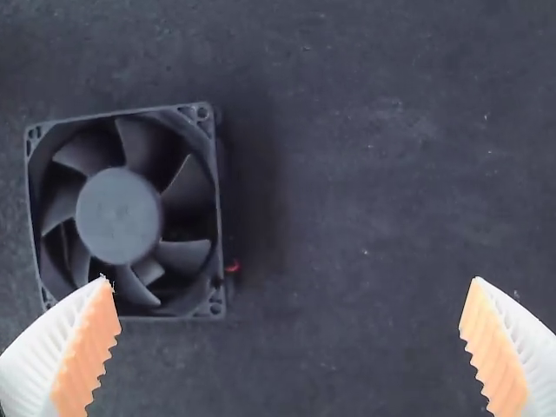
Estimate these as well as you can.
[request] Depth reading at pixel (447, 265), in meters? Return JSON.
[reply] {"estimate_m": 0.229}
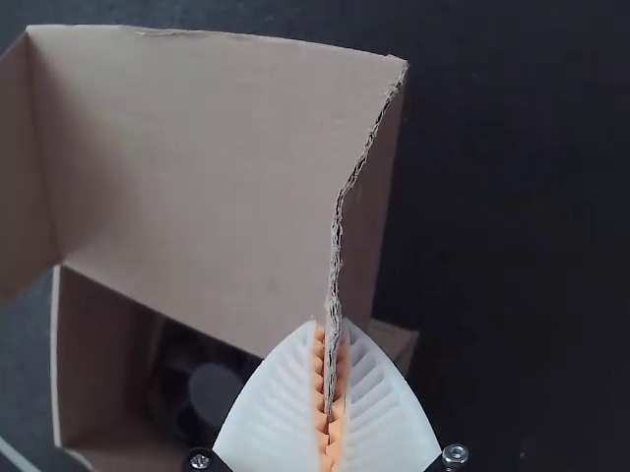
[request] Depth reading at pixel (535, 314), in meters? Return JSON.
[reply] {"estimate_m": 0.258}
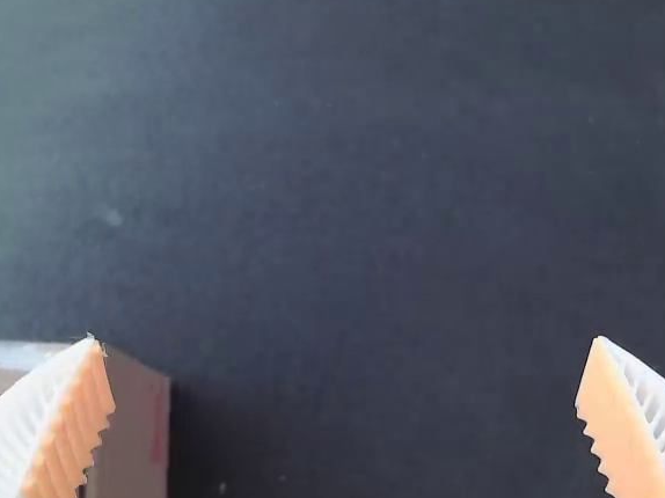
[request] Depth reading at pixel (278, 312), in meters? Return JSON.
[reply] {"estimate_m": 0.379}
